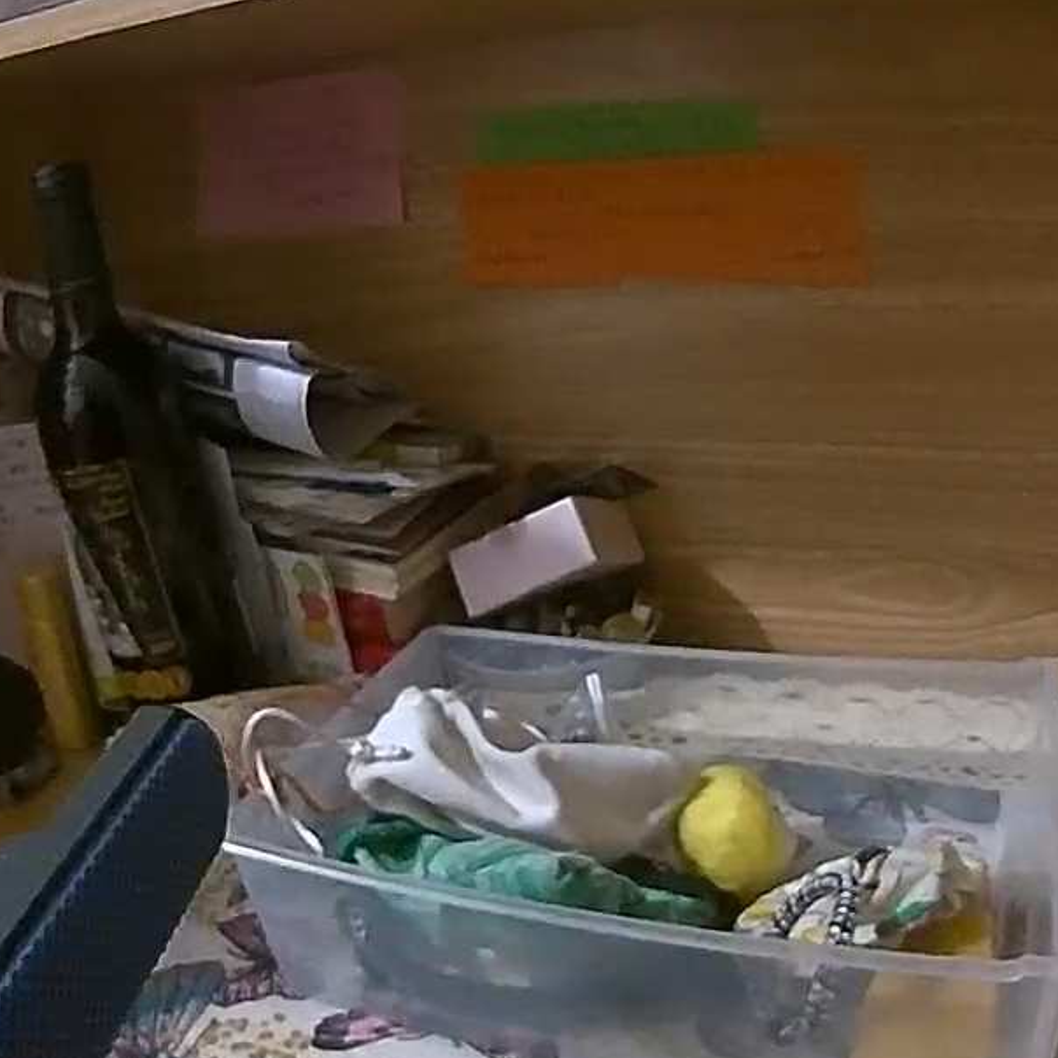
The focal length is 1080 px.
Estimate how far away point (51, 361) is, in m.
0.427
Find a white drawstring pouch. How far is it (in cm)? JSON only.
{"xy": [510, 775], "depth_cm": 33.7}
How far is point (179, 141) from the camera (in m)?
0.594
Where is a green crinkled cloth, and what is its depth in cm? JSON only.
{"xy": [510, 867], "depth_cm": 28.3}
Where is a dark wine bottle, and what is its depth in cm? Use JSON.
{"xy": [125, 473], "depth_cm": 42.4}
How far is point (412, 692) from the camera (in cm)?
36.0
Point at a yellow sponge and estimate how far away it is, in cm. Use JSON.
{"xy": [922, 1043], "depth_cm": 24.7}
